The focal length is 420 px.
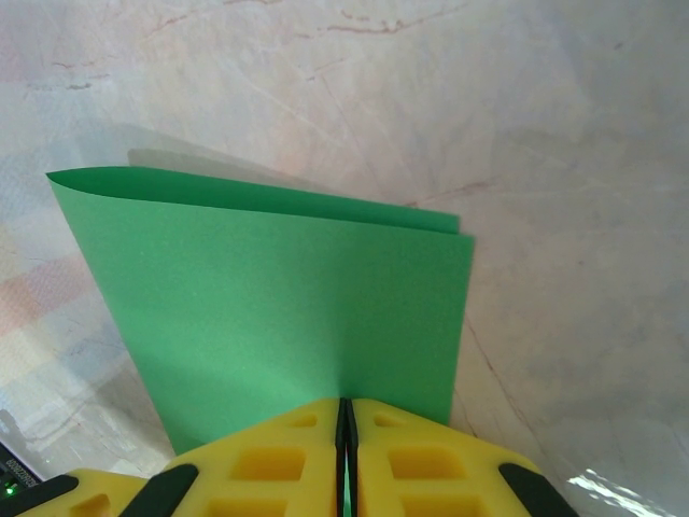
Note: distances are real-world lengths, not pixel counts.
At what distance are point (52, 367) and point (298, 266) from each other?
0.624 feet

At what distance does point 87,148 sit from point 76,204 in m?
0.014

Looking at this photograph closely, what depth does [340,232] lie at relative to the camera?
0.071 metres

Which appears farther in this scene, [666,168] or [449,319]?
[449,319]

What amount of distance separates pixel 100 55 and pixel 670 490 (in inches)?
4.91

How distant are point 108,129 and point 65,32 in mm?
20

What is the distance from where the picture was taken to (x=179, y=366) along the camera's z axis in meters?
0.122

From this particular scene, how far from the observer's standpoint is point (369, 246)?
69mm

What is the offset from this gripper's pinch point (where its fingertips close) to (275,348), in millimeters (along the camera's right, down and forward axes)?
(-16, -15, 2)

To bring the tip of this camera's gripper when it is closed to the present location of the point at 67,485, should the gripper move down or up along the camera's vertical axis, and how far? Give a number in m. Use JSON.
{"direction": "down", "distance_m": 0.035}

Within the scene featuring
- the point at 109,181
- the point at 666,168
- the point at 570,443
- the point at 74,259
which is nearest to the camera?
the point at 666,168

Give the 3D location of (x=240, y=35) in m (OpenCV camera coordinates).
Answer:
(-0.015, -0.035, 0.066)

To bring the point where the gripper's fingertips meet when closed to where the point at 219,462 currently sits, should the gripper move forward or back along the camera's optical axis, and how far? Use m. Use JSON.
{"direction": "back", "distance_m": 0.029}

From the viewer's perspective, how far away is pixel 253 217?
0.079 metres

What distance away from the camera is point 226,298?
3.72 inches

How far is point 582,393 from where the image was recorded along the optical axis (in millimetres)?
62

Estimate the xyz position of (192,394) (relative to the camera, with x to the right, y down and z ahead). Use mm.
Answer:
(-45, 41, 128)

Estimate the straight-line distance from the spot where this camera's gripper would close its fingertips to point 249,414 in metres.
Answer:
0.035

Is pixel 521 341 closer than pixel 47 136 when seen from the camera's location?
Yes

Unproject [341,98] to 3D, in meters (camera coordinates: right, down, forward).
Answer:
(0.000, -0.023, 0.061)

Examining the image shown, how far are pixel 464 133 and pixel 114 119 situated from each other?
0.077m

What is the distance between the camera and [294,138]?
6.9 cm

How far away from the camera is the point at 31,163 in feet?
0.398

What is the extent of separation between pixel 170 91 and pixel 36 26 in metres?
0.042

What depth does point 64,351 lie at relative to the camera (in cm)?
18.3

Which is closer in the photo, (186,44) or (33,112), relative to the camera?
(186,44)

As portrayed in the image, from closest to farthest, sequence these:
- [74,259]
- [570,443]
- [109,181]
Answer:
[570,443] → [109,181] → [74,259]
